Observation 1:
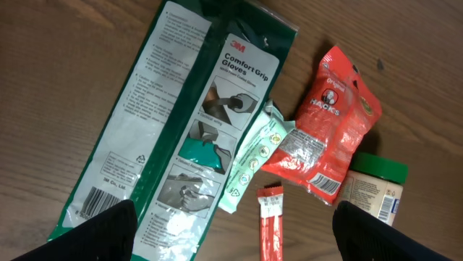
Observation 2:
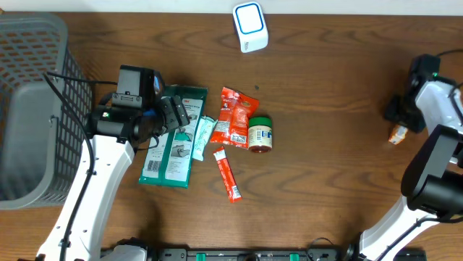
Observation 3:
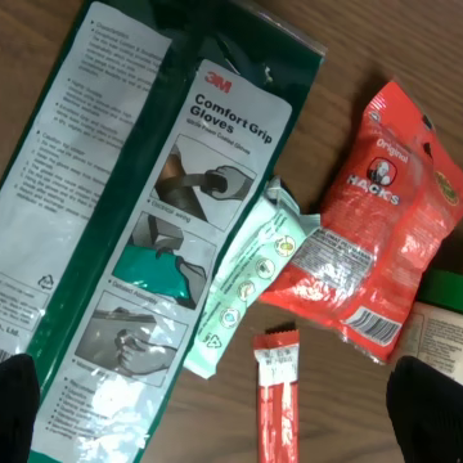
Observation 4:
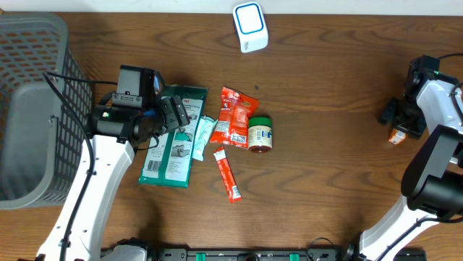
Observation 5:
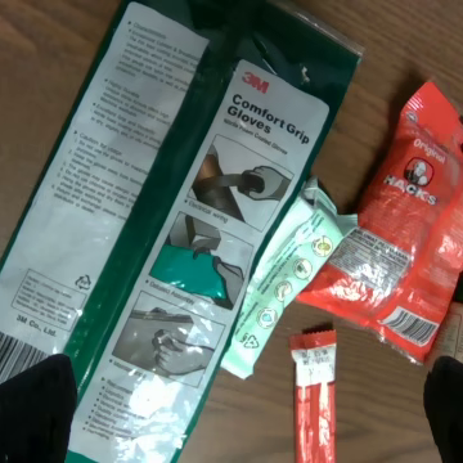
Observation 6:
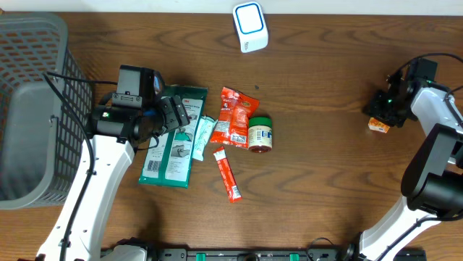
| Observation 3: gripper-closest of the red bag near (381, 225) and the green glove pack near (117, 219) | The green glove pack. |
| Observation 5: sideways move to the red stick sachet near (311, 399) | Right by 0.05 metres. |
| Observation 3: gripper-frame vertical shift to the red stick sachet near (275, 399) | Down by 0.16 metres. |
